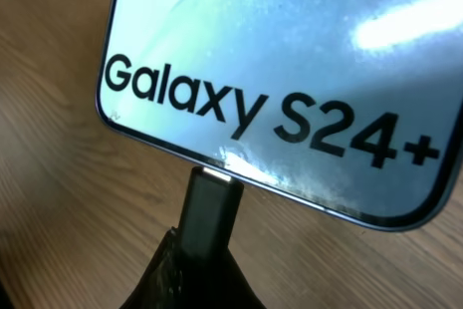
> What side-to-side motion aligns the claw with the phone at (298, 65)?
1.8 centimeters to the right.
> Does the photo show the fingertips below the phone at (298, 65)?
Yes.
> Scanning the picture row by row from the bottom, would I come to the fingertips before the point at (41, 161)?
Yes.
